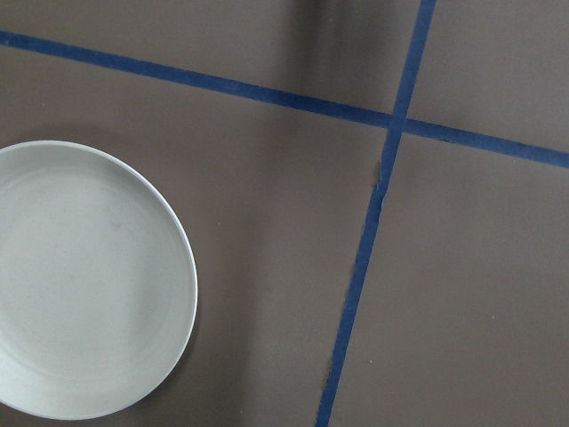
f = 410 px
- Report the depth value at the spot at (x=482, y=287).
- 30.7cm.
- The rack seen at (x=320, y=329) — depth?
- No rack in view.
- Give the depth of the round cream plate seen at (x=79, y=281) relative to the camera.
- 32.0cm.
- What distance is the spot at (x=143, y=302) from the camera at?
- 31.7cm.
